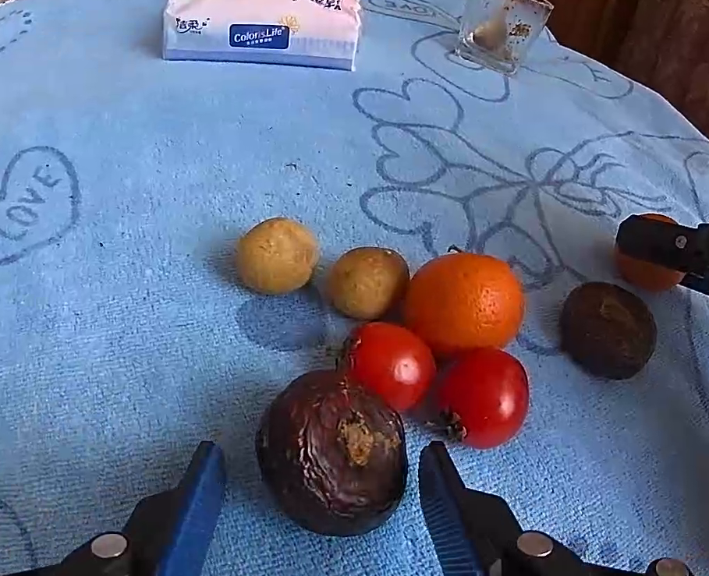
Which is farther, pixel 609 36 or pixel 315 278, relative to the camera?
pixel 609 36

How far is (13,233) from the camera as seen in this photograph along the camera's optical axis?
16.2 centimetres

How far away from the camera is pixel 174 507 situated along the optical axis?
0.266 ft

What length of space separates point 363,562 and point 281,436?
4.3 cm

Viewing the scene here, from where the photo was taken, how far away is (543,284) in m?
0.20

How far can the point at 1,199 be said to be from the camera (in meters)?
0.17

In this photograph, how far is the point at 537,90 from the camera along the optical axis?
347 millimetres

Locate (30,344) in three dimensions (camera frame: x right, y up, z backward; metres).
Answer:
(-0.107, -0.017, -0.132)

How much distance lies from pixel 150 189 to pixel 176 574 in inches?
6.52

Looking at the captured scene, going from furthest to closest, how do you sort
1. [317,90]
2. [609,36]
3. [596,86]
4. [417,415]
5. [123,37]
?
[609,36], [596,86], [123,37], [317,90], [417,415]

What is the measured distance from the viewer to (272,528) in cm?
11.2

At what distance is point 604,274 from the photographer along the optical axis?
20.9 centimetres

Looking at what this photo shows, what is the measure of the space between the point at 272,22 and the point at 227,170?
0.427 ft

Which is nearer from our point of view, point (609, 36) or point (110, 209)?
point (110, 209)

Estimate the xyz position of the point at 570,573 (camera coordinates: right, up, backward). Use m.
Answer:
(0.036, -0.045, -0.062)

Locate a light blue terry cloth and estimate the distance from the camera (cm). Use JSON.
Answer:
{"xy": [136, 151], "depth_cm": 20.8}

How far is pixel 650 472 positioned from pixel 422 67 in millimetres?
294

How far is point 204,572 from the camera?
0.329 feet
